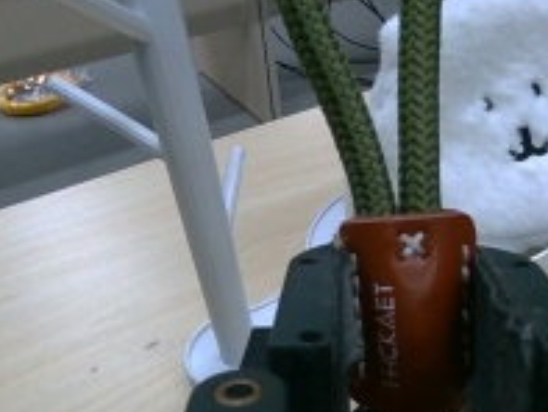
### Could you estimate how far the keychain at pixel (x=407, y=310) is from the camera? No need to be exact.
Depth: 10 cm.

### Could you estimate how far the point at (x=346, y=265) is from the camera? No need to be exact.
Depth: 10 cm.

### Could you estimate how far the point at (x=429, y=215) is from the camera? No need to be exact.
Depth: 10 cm.

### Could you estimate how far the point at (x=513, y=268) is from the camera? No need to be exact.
Depth: 9 cm.

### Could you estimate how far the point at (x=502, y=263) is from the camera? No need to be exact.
Depth: 10 cm.

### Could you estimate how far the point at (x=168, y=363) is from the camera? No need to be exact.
Depth: 34 cm.

